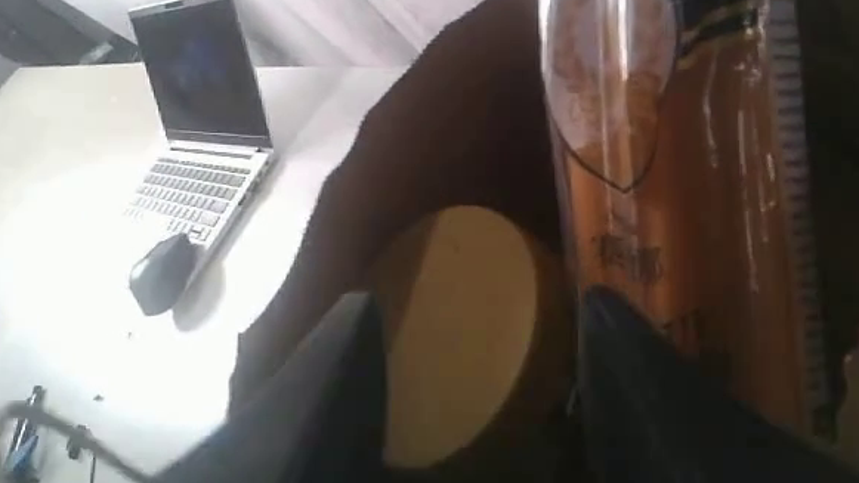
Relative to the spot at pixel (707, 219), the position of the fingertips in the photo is lower.
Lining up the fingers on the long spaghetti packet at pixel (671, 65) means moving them 5.4 centimeters to the right and 2.9 centimeters up.
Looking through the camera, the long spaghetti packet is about 19.0 centimeters away.
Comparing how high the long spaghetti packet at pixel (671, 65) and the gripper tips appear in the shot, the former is higher.
